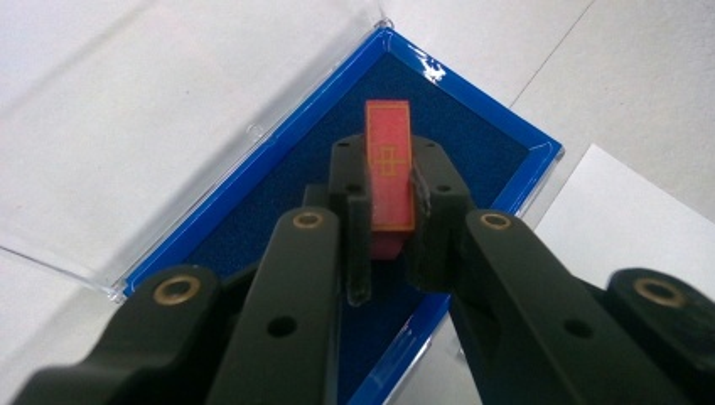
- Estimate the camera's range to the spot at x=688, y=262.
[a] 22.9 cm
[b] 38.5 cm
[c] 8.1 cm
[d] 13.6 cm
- d
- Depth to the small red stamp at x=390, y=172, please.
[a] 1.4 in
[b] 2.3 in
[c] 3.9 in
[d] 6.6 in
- c
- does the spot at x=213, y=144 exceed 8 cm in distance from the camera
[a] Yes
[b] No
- a
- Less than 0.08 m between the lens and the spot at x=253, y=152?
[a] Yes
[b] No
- b
